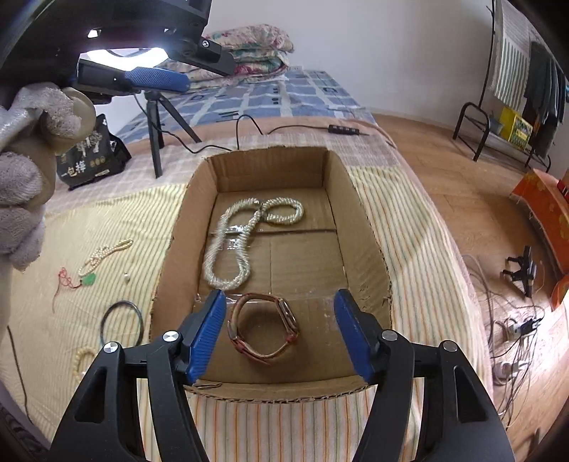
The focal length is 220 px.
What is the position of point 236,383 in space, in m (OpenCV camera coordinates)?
(-0.038, 0.127, 0.155)

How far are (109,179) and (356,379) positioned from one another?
1.907 feet

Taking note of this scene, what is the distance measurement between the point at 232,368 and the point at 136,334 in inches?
4.55

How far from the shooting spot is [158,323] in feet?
0.453

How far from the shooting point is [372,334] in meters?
0.074

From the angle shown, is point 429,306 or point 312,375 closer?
point 312,375

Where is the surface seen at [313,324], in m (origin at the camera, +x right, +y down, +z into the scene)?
(0.029, 0.079, 0.183)

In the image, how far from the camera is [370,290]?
17.1 cm

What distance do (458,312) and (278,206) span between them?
0.844 ft

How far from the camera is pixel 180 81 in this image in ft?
0.422

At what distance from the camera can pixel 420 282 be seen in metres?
0.205

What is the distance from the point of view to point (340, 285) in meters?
0.208

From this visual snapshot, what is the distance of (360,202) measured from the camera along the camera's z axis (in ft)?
0.644

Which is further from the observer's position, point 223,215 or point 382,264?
point 223,215

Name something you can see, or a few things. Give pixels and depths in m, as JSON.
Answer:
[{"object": "cardboard box", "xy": [363, 227], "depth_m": 0.189}, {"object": "watch", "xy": [265, 327], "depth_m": 0.183}]

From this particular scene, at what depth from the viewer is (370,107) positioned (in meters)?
1.366

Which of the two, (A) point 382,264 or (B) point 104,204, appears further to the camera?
(B) point 104,204

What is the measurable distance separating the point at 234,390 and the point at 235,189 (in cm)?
24.8
